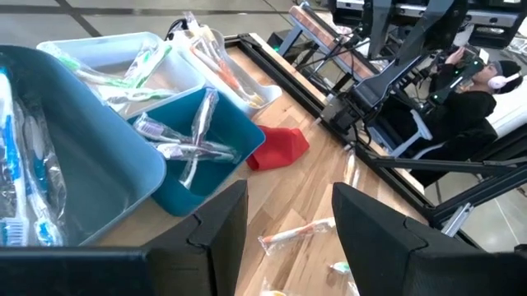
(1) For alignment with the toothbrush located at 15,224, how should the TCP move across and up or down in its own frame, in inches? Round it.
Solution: left: 8 inches, down: 3 inches
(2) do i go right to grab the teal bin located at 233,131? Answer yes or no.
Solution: no
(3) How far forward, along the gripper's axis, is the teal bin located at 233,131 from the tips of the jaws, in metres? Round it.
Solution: ~0.33 metres
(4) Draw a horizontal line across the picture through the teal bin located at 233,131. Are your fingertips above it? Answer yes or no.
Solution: no
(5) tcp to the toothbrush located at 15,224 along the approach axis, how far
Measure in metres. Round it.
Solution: ~0.07 metres
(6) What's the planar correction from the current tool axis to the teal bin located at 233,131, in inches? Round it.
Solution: left: 3 inches, down: 3 inches
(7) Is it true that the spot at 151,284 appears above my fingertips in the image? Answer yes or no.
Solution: no
